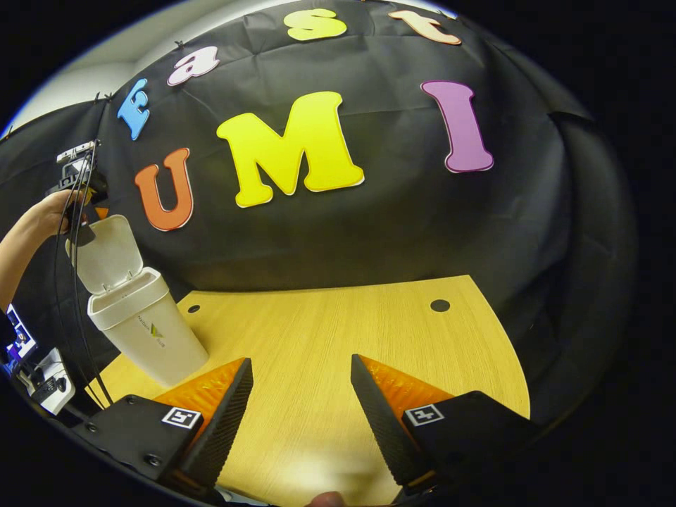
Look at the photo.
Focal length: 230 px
The estimated depth of pixel <155, 296> from the camera is 31 cm.
Relative to the camera, the counter at pixel <343, 331> sits at a depth of 53 cm.
A straight line from the counter at pixel <343, 331> to pixel <315, 106> would be 64 cm long.
From the viewpoint of this photo, pixel <416, 265> is 64 cm away.
From where the picture was taken, pixel <315, 106> is about 45 cm away.
